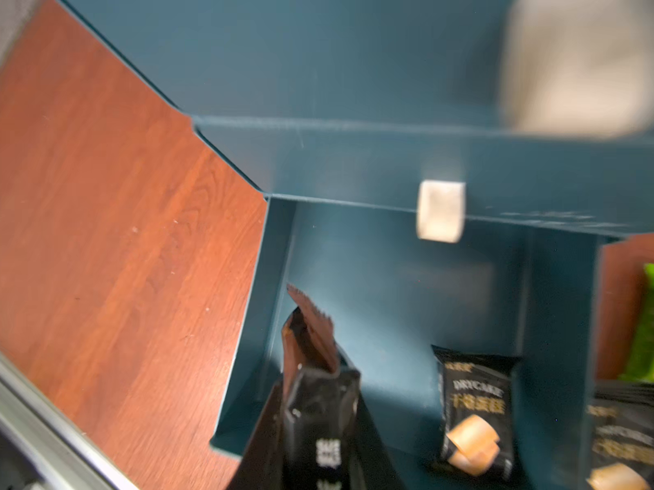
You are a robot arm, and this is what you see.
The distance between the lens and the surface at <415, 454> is 0.197 m.
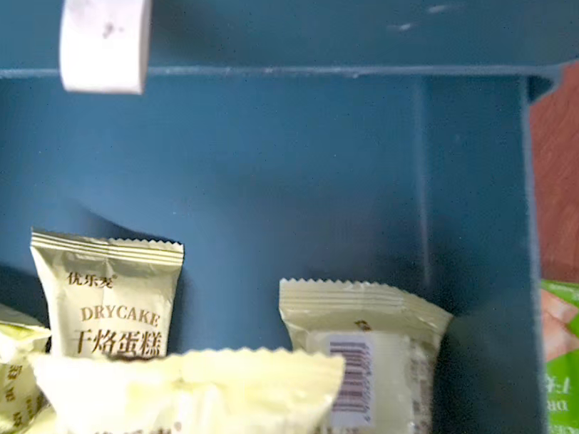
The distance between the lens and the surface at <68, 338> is 0.144 m.
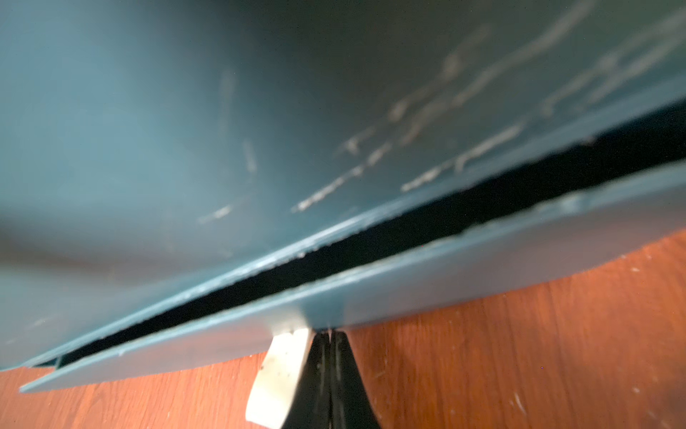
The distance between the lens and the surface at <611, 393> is 0.070 m.
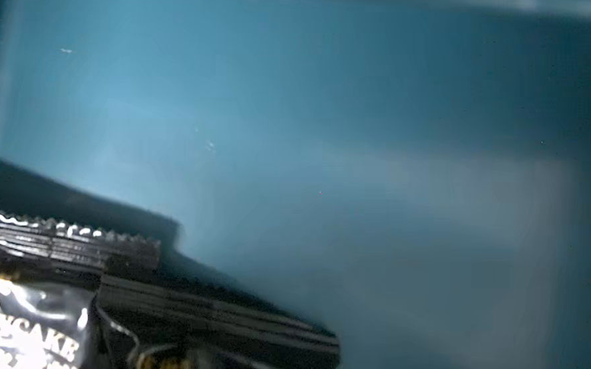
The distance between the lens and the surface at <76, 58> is 0.106 m.
